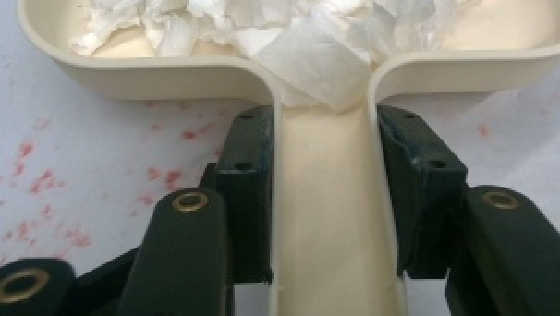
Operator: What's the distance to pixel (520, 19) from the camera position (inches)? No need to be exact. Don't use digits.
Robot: Five inches.
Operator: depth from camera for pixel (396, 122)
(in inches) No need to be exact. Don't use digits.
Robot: Four inches.
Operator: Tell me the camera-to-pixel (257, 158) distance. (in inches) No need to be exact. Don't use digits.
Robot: Three inches.
